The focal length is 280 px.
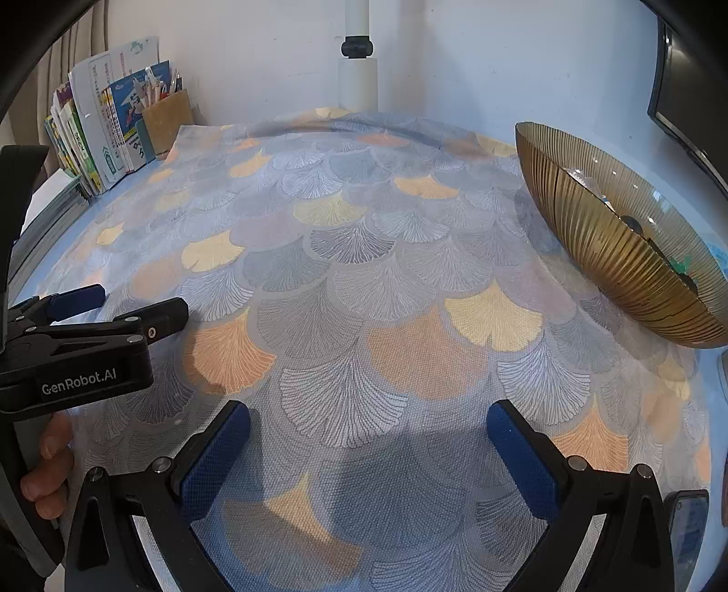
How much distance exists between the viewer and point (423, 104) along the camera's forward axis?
296mm

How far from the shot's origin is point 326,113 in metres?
0.259

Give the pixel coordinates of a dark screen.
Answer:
(687,105)

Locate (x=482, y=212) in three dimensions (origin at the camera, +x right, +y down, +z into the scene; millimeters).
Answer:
(94, -88, 204)

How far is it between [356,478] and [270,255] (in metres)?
0.140

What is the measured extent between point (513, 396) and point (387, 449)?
0.063 meters

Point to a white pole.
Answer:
(357, 68)

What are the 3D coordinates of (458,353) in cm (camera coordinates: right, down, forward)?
(4.4, 1.6, 12.8)

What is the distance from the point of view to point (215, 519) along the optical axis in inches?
3.18

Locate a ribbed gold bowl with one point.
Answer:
[610, 237]

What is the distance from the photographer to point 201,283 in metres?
0.156

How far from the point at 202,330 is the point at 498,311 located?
0.537 ft

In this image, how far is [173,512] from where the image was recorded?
0.041 m

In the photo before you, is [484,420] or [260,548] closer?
[260,548]

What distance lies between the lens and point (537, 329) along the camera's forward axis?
136 millimetres

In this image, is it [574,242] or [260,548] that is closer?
[260,548]

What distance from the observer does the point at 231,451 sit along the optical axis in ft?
0.276

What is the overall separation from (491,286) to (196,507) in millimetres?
173

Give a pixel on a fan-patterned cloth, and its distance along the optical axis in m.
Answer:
(364, 283), 0.156 m

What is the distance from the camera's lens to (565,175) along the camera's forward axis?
10.4cm
